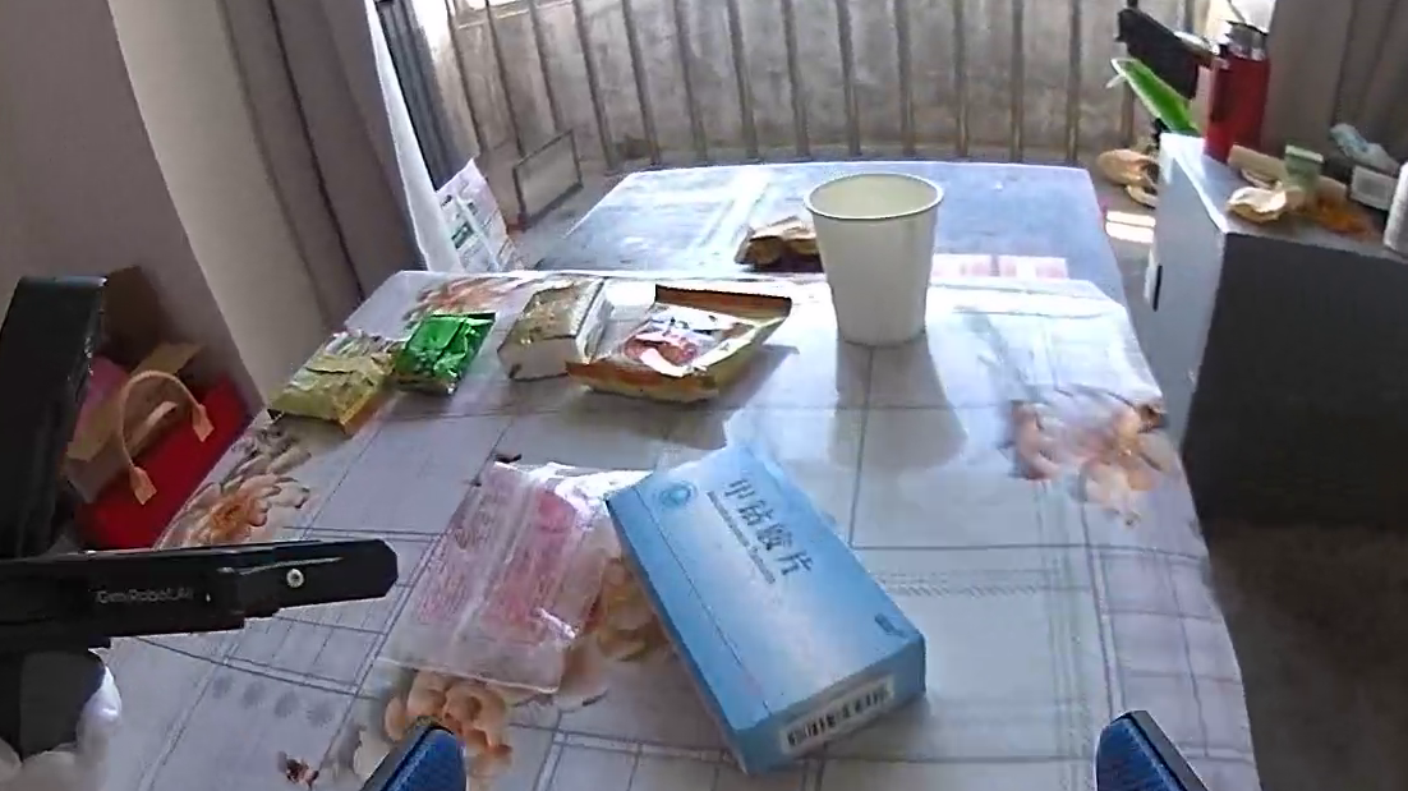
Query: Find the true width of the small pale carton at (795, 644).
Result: Approx. 6.9 cm
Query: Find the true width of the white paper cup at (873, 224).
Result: Approx. 5.8 cm
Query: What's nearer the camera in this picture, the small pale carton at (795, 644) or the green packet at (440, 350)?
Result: The small pale carton
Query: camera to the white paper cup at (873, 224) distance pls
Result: Approx. 37.1 cm
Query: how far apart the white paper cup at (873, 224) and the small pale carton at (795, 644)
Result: Approx. 22.6 cm
